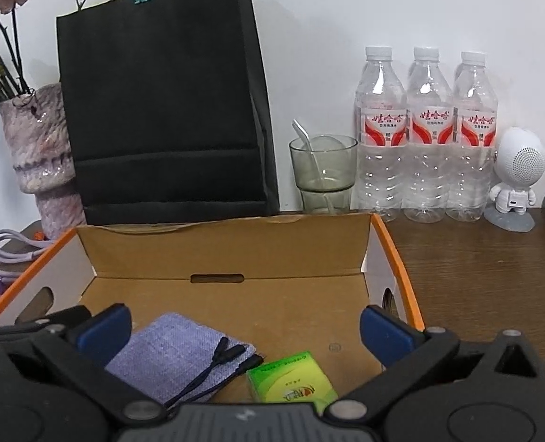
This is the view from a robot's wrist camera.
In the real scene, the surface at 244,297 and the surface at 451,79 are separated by 14.7 inches, point to point.
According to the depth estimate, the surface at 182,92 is 13.8 inches from the camera.
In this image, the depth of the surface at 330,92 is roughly 17.1 inches.
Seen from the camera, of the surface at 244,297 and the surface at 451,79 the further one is the surface at 451,79.
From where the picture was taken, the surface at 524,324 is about 10.0 inches away.
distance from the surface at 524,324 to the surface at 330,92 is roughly 14.1 inches
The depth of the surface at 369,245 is 12.9 inches.
